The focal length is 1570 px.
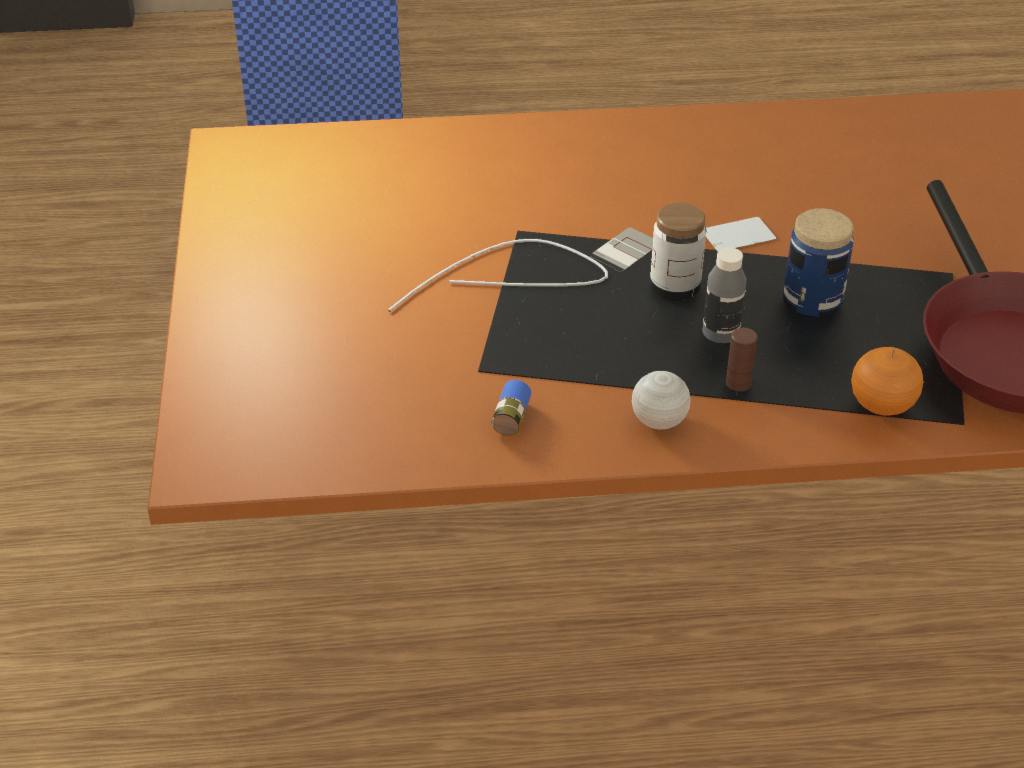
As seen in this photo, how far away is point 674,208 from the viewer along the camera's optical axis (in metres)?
1.931

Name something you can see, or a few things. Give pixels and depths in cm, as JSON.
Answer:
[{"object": "cylinder", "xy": [741, 359], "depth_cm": 180.9}, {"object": "battery", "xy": [511, 407], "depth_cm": 177.6}]

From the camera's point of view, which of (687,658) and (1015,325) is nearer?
(1015,325)

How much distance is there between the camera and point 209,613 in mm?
2717

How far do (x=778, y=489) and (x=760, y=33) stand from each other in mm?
1774

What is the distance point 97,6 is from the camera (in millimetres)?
4251

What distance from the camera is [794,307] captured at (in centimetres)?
194.7

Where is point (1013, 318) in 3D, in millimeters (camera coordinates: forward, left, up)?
(1942, -622, 81)

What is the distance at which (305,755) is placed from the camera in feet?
8.185

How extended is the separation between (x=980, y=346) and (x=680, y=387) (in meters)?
0.407

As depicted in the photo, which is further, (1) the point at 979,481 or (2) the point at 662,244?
(1) the point at 979,481

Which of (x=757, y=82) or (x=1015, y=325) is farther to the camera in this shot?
(x=757, y=82)

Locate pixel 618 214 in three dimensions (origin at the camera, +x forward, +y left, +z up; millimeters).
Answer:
(2121, -144, 230)

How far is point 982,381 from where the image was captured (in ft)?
6.074

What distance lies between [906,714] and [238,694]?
1.097 meters

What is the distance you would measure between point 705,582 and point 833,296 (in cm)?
96.5

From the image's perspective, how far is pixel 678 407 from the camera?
175.6 centimetres

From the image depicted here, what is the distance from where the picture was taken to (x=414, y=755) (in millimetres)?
2495
